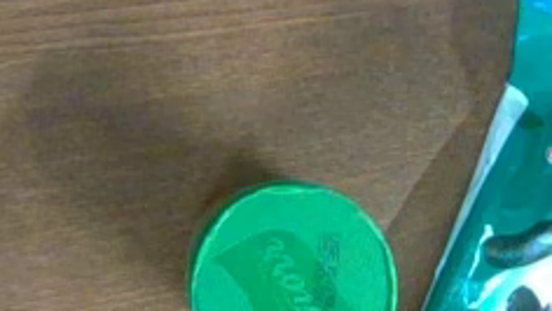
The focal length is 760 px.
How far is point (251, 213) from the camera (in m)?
0.246
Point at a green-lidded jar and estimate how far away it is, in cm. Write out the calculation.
Pixel: (291, 258)
Edge pixels: (190, 289), (396, 289)
Size in pixels = 396 - 190 = 206 px
True size: about 6.6 cm
Depth = focal length * true size / size in pixels = 760 * 6.6 / 206 = 24.3 cm
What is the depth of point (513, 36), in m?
0.349
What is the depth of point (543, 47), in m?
0.324
